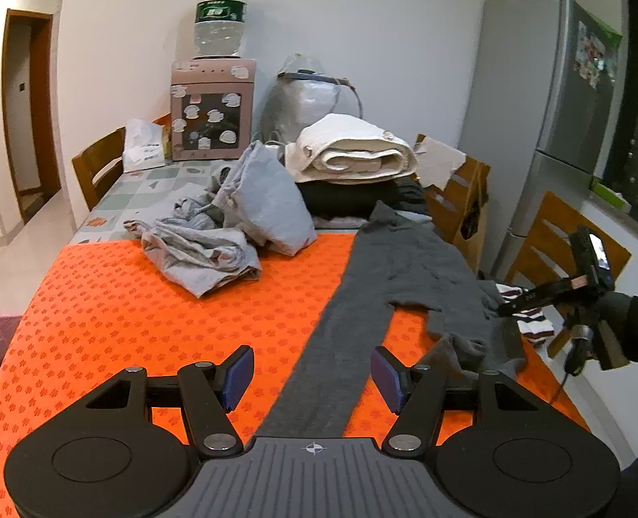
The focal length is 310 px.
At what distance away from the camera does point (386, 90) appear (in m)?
1.202

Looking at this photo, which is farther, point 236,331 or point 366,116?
point 366,116

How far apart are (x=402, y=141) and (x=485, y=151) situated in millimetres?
960

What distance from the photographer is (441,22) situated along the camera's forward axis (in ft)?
3.446

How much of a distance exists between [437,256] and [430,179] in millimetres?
803

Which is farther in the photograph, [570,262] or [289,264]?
[570,262]

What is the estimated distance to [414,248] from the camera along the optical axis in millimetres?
594

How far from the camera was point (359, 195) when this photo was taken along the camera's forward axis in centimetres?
61.4

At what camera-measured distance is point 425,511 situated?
38mm

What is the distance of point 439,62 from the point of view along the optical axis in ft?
3.830

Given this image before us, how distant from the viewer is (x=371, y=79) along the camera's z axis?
115.5 centimetres

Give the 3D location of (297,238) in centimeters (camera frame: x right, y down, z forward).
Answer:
(-3.6, -3.4, 52.3)

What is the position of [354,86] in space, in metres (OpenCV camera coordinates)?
(0.150, -0.713, 1.159)

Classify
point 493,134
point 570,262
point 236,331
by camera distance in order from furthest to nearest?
point 493,134 > point 570,262 > point 236,331

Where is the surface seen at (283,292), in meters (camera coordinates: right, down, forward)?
(-0.053, 0.048, 0.459)

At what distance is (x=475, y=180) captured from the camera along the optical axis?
1.037 m

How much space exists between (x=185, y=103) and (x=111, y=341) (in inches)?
31.89

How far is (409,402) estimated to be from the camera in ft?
0.247

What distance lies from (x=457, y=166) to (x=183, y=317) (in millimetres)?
1152

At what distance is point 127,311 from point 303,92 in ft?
2.426

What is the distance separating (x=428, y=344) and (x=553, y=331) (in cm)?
57.3

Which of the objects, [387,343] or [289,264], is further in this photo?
[289,264]

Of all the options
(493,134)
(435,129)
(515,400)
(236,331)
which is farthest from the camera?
(435,129)
